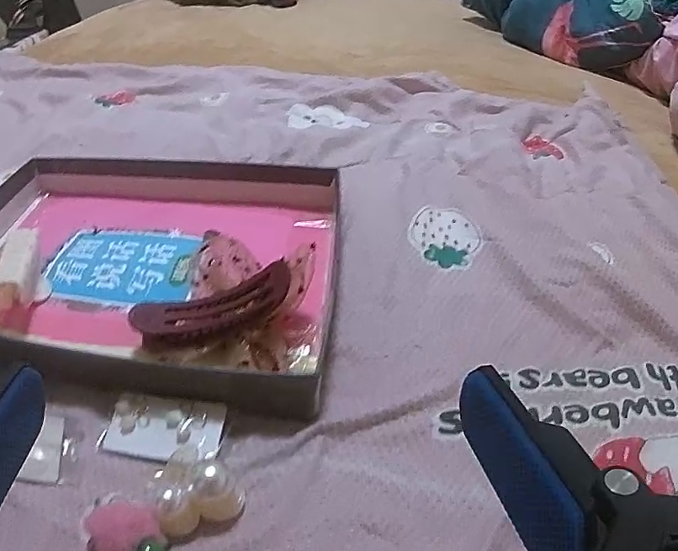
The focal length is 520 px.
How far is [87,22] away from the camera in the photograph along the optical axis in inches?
46.16

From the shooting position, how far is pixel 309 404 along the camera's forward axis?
27.7cm

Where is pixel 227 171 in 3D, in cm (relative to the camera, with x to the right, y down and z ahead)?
(-9.7, -9.2, 44.1)

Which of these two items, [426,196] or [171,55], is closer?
[426,196]

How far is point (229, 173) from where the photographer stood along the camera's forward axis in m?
0.442

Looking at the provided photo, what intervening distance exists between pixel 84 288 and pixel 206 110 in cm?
33.1

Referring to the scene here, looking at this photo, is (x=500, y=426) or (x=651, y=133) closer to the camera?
(x=500, y=426)

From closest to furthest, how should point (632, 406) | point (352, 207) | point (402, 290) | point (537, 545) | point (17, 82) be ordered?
point (537, 545) → point (632, 406) → point (402, 290) → point (352, 207) → point (17, 82)

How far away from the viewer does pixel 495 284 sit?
368 mm

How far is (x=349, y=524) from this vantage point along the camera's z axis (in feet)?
0.751

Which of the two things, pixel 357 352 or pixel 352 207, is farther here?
pixel 352 207

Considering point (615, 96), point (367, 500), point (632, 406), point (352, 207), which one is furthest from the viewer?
point (615, 96)

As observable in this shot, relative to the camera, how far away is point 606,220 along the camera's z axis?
17.31 inches

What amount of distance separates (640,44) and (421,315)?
874 millimetres

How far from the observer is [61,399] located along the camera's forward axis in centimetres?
27.2

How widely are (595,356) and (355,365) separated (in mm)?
167

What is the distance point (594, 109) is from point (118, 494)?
696 millimetres

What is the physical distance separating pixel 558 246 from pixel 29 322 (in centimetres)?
41.3

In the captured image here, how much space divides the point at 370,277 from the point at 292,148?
0.217 m

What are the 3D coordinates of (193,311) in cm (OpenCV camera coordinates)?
(-8.9, 2.3, 30.9)

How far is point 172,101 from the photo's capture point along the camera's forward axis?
0.621 meters

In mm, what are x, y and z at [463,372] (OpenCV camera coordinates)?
(77, 59, 308)

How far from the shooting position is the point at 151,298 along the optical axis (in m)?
0.351
